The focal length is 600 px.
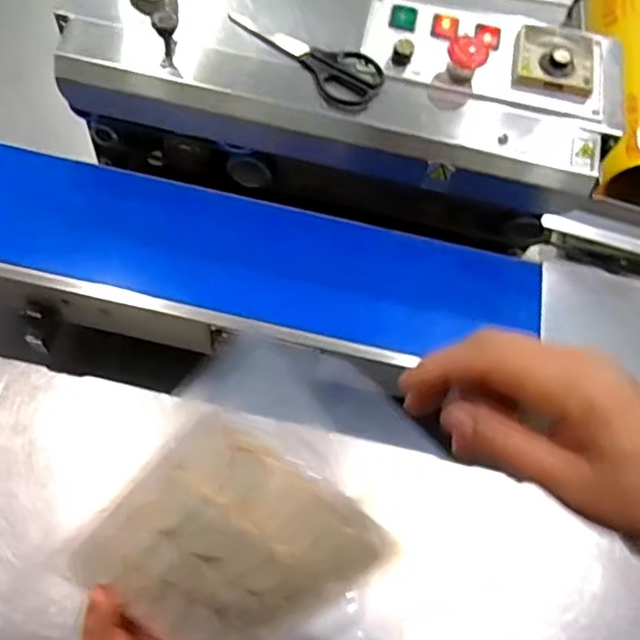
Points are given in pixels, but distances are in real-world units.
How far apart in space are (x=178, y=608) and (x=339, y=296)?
0.355 metres

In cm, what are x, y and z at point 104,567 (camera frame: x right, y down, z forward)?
(-13.6, 15.6, 36.1)

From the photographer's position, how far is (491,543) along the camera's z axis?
0.643 metres

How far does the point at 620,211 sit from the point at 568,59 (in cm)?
15.2

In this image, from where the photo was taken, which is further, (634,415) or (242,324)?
(242,324)

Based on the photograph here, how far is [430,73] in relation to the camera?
1.905ft

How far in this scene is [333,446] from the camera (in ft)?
2.166

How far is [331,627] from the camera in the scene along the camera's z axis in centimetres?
57.9

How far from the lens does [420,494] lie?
65.0cm

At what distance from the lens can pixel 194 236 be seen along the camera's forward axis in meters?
0.622

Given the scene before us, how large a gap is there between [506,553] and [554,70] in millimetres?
478

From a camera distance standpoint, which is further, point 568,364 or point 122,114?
point 122,114

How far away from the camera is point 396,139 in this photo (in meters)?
0.563

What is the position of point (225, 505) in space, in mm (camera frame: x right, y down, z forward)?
(-52, 102, 320)

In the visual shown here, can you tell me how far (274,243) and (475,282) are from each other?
20.6 cm

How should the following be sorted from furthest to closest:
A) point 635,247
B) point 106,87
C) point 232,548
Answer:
1. point 635,247
2. point 106,87
3. point 232,548

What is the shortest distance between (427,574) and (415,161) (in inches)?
16.26

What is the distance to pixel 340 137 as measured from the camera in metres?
0.575

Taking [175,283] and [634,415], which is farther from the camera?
[175,283]

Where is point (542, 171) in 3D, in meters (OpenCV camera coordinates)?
(0.196, -0.131, 0.559)

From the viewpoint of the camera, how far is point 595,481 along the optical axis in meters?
0.249

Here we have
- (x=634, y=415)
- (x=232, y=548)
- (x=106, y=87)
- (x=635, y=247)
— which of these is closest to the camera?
(x=634, y=415)

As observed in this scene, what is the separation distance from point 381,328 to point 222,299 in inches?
6.61
